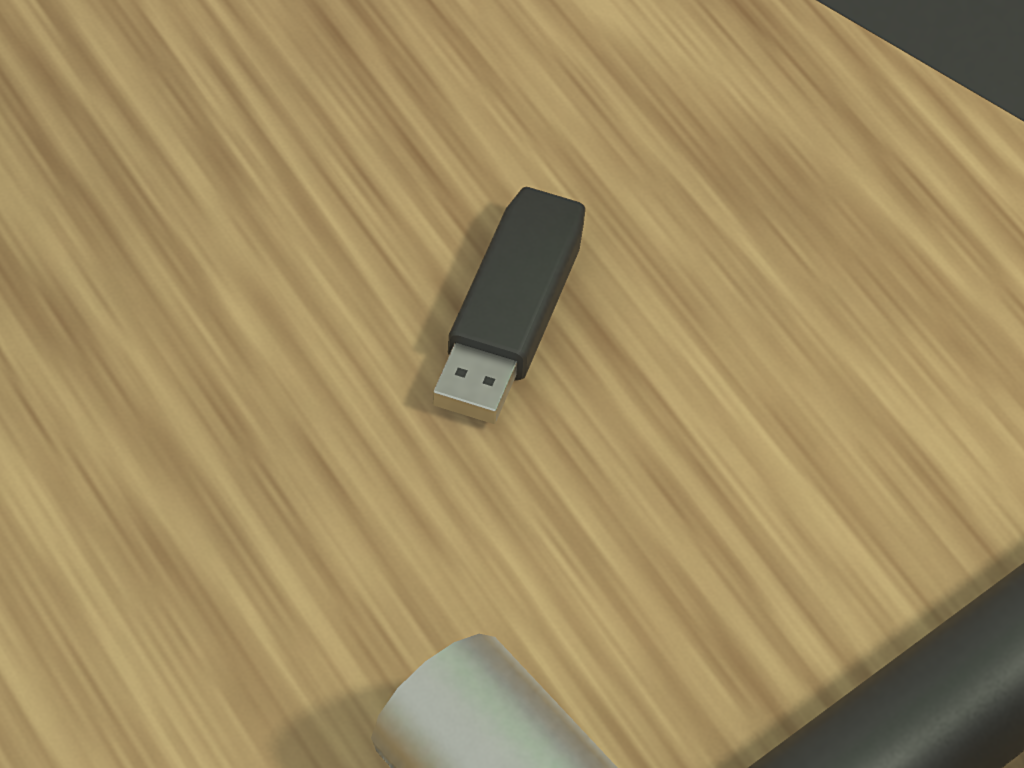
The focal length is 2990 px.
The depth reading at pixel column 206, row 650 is 51 centimeters.
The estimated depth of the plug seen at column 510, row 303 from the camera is 54 centimeters.
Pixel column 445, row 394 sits 53 centimeters from the camera.
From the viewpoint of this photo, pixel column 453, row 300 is 56 centimeters away.
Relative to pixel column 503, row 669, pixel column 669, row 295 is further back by 8 centimeters.
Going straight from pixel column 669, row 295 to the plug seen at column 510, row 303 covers 3 centimeters.
